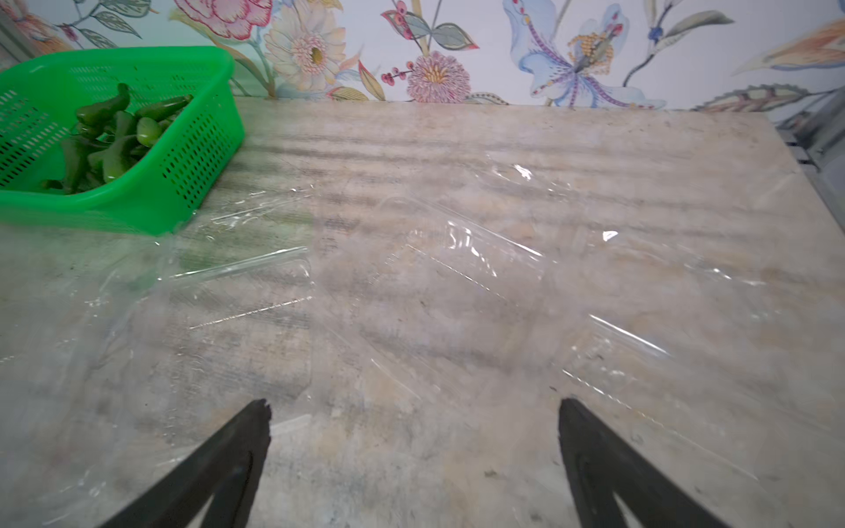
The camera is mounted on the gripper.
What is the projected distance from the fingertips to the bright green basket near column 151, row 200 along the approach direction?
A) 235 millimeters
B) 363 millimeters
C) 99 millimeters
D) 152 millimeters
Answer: A)
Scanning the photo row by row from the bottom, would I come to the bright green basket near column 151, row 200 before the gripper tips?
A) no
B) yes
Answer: A)
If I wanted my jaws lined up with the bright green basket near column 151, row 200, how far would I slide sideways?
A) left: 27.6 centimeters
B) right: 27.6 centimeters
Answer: A)
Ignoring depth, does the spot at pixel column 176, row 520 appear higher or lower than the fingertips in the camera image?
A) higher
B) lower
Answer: B)
